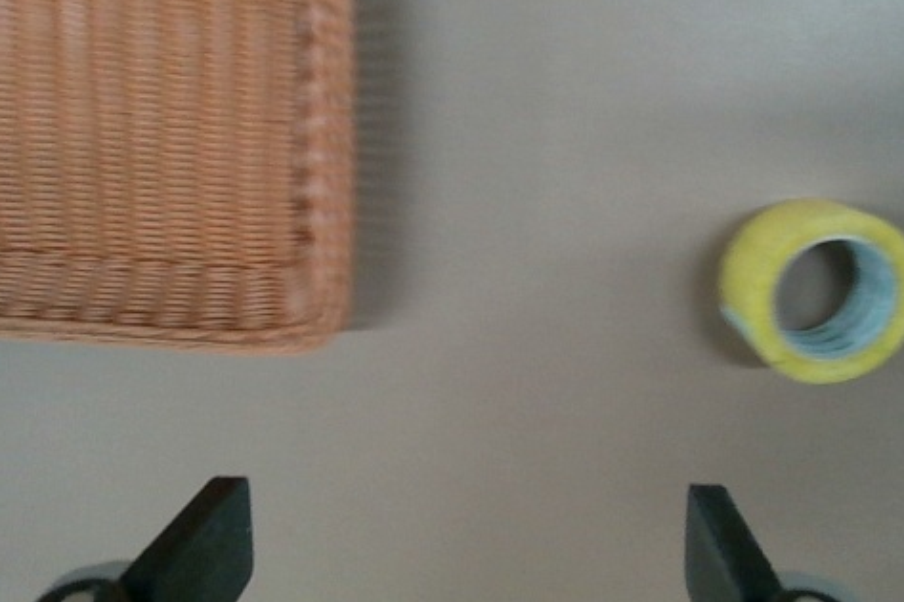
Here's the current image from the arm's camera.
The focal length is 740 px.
**Must the end effector translate rightward to align with the basket at (109, 111)?**
No.

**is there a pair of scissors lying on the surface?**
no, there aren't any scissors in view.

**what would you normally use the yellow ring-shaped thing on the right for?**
it's a roll of tape, normally used for sealing boxes or sticking things together.

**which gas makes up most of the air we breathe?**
nitrogen

**What distance is the basket at (109, 111) from the camera at? Use a full sentence.**
The estimated depth of the basket at (109, 111) from the camera is 45.0 centimeters.

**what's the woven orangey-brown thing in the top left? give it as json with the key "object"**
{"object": "basket"}

